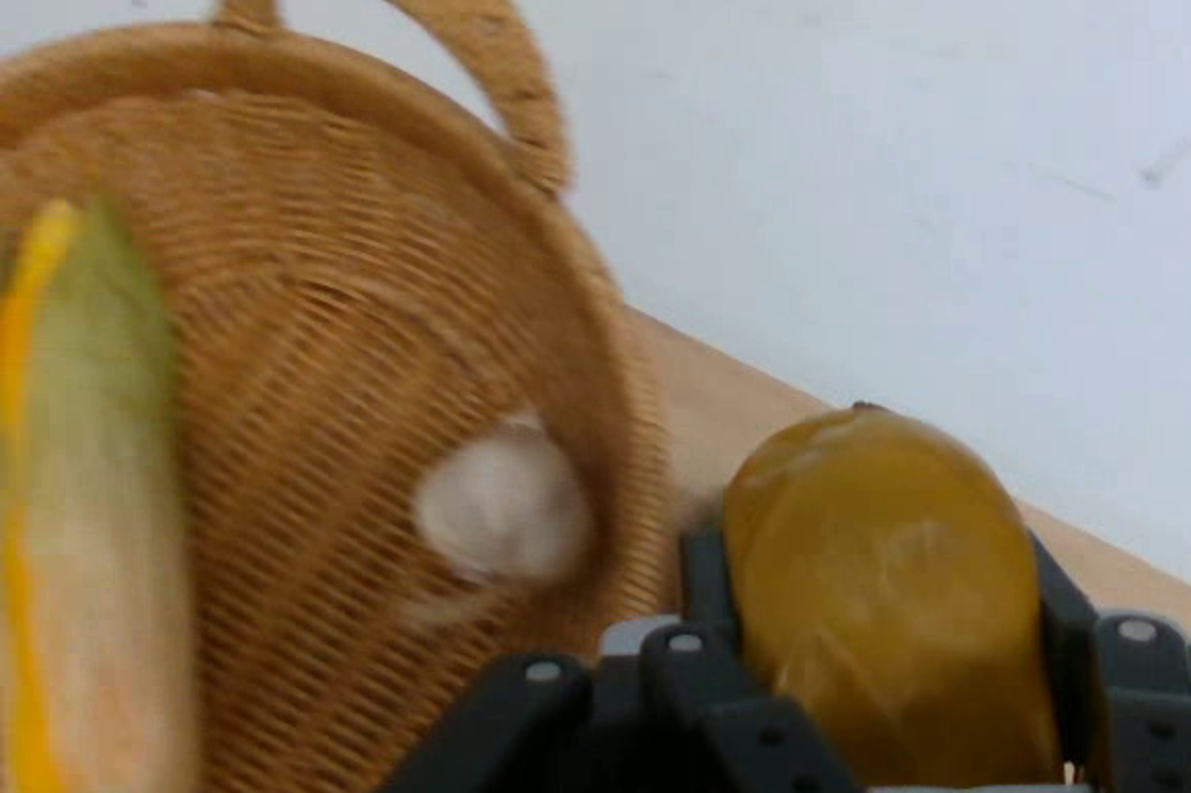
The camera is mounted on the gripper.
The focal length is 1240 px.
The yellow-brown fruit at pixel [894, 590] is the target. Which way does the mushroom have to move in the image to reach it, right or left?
Right.
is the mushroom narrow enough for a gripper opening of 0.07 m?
Yes.
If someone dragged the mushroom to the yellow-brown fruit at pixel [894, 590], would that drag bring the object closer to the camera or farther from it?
Closer.
